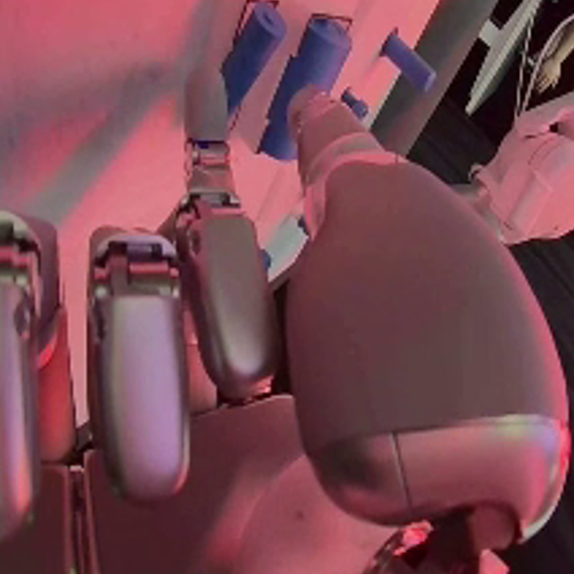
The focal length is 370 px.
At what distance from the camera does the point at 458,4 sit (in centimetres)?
34.8

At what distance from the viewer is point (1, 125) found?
8.5 cm

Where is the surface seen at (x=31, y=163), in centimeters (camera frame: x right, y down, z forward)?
(-8.7, -3.0, 10.2)

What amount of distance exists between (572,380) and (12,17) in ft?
6.70

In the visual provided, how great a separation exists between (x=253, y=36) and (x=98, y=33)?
54mm

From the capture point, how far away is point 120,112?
118mm

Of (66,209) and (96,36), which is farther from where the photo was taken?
(66,209)

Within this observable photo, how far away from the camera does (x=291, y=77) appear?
14.8 centimetres

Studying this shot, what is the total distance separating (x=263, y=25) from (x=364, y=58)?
143 mm

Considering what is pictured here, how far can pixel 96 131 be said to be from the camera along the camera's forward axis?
116 mm

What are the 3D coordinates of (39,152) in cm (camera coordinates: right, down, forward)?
(-8.3, -3.3, 10.2)

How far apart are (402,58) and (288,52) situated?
0.13m

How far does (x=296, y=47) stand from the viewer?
14.2cm

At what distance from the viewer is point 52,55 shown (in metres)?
0.08

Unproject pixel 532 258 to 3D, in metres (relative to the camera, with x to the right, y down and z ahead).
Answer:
(1.363, -0.070, 1.798)

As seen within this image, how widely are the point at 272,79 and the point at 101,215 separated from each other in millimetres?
90

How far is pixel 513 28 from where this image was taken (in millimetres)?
1276

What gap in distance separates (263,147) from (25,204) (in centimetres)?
11.1

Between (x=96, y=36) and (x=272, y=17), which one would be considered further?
(x=272, y=17)

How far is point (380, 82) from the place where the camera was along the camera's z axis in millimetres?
293
